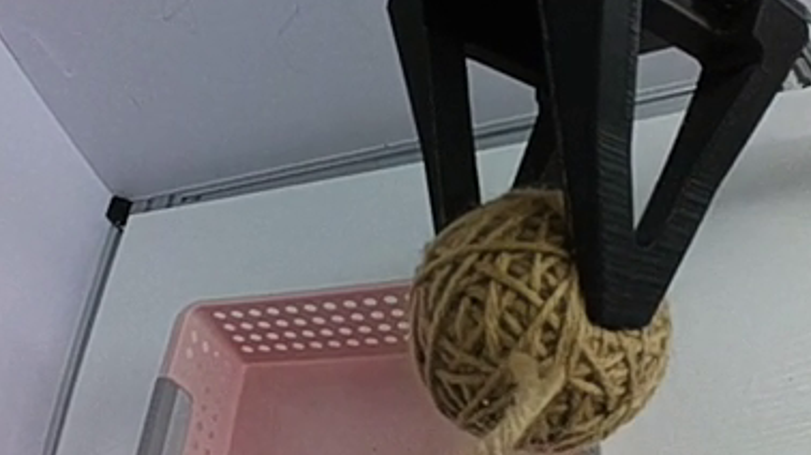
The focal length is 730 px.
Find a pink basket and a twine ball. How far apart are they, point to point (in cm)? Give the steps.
Pink basket: at (288, 398), depth ≈ 52.3 cm
Twine ball: at (518, 368), depth ≈ 12.4 cm
Gap in the image plane ≈ 21.1 cm
Depth gap = 52.3 − 12.4 = 39.9 cm
Straight-line distance = √(gap in the image plane² + depth gap²) = √(21.1² + 39.9²) = 45.1 cm
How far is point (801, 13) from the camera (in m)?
0.148
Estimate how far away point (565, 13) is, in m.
0.128
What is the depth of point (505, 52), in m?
0.180
